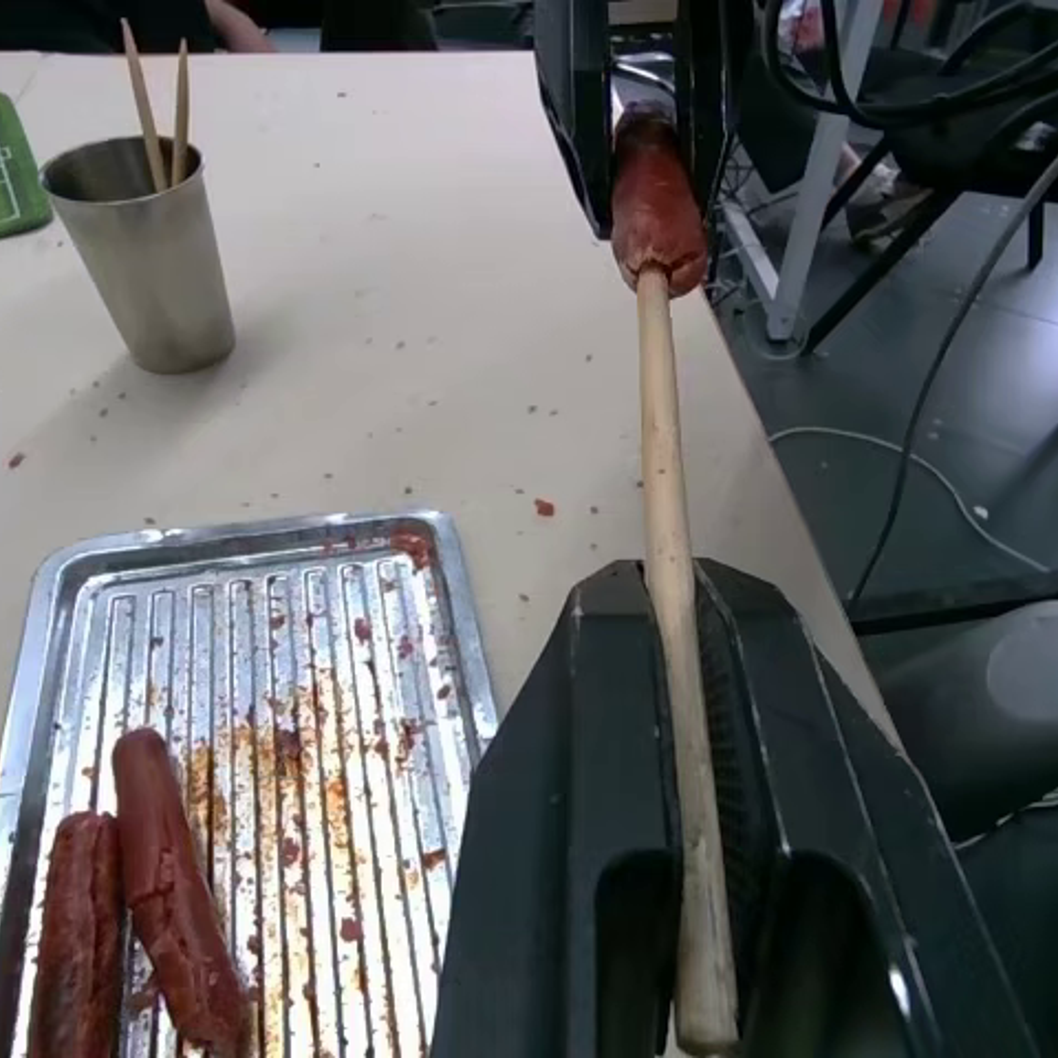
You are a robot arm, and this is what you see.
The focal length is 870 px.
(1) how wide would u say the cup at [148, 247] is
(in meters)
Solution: 0.051 m
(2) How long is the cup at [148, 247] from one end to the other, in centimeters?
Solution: 9.7 cm
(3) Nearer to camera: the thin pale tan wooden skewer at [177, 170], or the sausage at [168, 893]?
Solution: The sausage
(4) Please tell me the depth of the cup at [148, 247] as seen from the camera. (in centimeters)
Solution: 34.4 cm
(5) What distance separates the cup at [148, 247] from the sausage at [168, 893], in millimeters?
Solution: 254 mm
